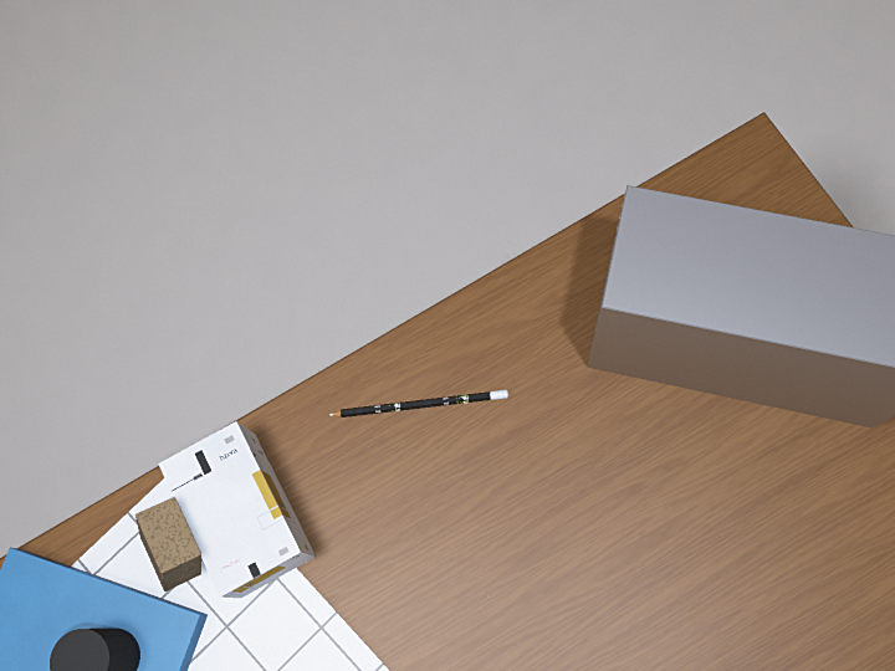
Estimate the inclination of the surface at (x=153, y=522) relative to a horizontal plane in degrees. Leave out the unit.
19
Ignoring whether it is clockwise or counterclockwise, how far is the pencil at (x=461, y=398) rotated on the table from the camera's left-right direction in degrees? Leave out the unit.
6
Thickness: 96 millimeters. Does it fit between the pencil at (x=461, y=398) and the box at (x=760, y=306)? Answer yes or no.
no
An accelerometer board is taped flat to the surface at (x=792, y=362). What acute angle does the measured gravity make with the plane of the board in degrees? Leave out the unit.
0
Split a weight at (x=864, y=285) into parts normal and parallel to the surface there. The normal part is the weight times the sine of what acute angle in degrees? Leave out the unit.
90
